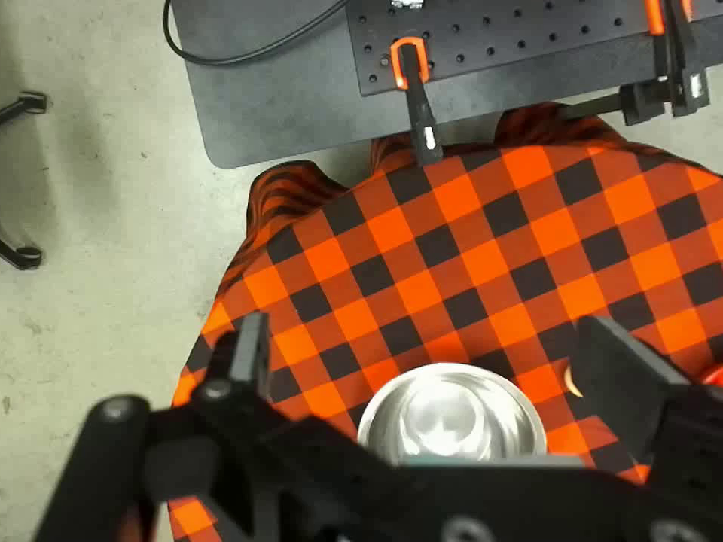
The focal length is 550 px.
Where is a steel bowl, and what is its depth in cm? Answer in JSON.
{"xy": [449, 412], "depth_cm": 66.8}
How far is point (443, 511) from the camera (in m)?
0.076
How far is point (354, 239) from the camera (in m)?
0.645
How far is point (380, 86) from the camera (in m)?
0.493
